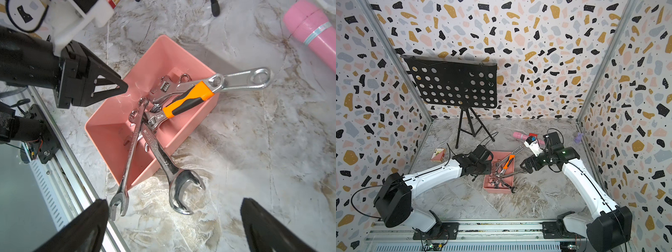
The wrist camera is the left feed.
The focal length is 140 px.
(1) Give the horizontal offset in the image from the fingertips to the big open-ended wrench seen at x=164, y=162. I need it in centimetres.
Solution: 1.6 cm to the left.
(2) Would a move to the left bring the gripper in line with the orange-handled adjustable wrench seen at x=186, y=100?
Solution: No.
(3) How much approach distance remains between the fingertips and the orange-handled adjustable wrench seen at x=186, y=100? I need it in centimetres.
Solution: 16.1 cm.
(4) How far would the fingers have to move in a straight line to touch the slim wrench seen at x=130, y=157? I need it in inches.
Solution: 6.7 in.
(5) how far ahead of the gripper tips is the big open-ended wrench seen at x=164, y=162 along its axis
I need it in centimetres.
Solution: 8.8 cm.
